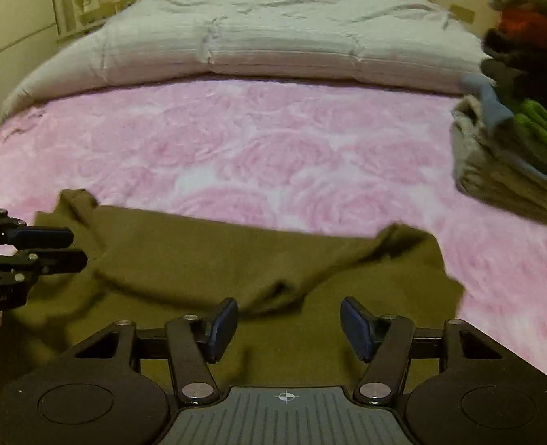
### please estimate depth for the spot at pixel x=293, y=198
I'd estimate 31.5 centimeters.

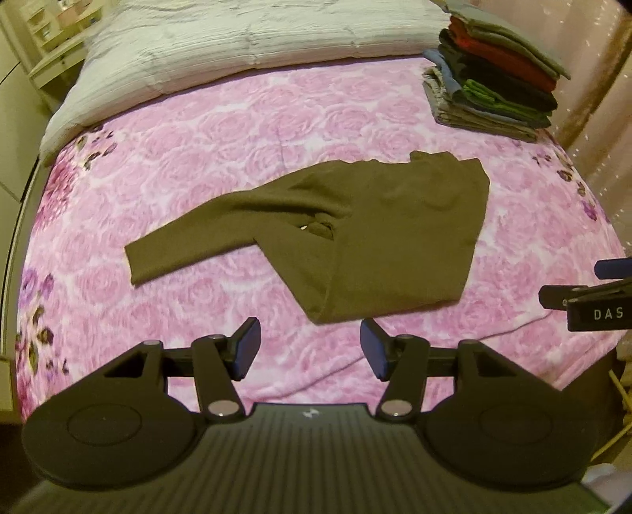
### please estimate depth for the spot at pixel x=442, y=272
I'd estimate 43.8 centimeters.

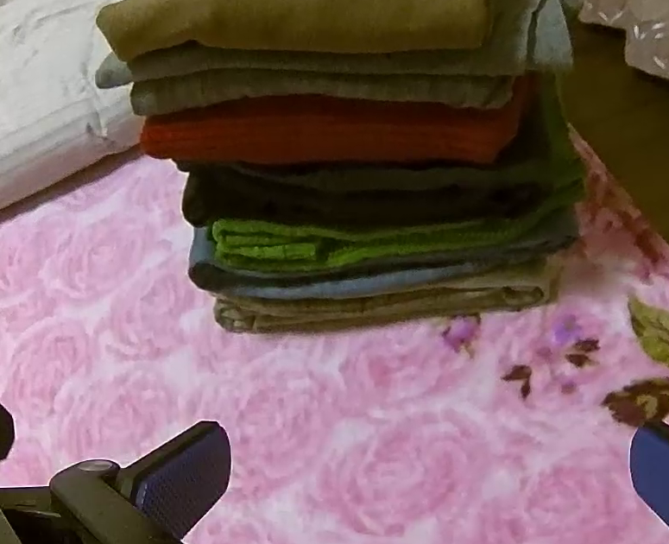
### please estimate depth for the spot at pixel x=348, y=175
I'd estimate 44.8 centimeters.

